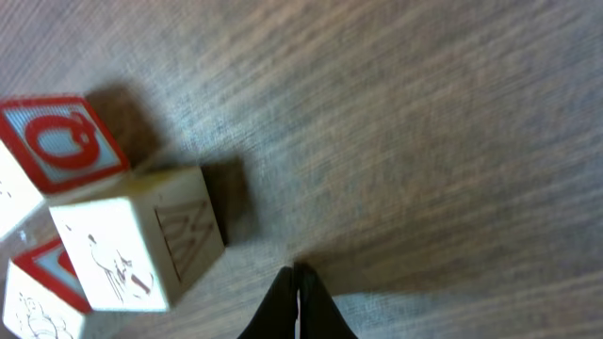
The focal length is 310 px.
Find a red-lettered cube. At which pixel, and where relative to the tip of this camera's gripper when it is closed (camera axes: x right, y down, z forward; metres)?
(61,141), offset (-0.068, -0.043, -0.008)

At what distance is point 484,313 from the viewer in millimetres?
84

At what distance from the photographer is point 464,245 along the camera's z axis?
3.15 inches

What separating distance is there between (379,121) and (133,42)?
76 millimetres

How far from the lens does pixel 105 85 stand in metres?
0.098

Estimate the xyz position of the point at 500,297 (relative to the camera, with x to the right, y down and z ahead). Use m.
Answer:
(0.054, 0.034, 0.081)

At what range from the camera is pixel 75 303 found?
0.088 m

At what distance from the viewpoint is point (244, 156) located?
9.1 cm

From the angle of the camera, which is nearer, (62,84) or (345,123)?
(345,123)

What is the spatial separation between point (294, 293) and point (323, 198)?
0.027 metres

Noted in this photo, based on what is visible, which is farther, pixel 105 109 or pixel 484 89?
pixel 105 109

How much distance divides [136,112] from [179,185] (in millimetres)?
32

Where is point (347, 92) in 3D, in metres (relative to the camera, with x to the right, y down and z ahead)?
(0.012, -0.019, 0.077)

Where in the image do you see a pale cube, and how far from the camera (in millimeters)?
(142,236), 72 millimeters

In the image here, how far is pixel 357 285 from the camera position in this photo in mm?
93

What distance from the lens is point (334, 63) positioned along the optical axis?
76mm

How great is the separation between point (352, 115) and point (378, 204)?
25 millimetres

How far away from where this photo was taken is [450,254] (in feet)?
0.268
